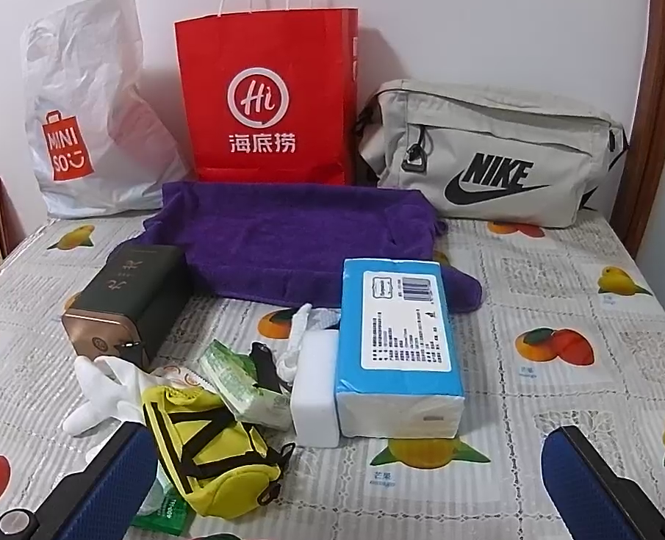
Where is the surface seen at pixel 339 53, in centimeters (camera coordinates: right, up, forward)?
(0.7, 27.5, 52.7)

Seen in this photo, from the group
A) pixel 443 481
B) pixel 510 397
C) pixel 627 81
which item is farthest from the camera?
pixel 627 81

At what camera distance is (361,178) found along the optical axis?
2.216 ft

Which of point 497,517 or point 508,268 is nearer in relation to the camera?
point 497,517

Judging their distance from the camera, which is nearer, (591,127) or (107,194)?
(591,127)

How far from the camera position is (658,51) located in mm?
521

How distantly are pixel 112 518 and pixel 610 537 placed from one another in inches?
4.02

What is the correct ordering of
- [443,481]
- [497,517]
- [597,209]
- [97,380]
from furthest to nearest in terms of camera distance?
[597,209]
[97,380]
[443,481]
[497,517]

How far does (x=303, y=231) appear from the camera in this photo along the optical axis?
1.883 feet

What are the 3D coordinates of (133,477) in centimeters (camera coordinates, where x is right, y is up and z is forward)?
(-4.7, -4.7, 9.0)

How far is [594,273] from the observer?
1.645ft

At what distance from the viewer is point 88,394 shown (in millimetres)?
312

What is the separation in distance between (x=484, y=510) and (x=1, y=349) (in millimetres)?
496

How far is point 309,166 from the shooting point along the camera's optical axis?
0.615 metres

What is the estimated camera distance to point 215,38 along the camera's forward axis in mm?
531

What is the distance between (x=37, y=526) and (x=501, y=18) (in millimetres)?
743

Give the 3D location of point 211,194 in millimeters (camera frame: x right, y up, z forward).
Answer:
(-171, 108, 623)

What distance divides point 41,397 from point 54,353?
6.3 centimetres

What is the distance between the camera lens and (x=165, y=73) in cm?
67.6

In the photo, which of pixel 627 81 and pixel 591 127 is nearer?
pixel 591 127

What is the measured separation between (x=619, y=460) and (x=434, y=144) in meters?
0.438

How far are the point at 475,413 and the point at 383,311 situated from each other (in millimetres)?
112

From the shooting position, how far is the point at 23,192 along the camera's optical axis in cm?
82.0
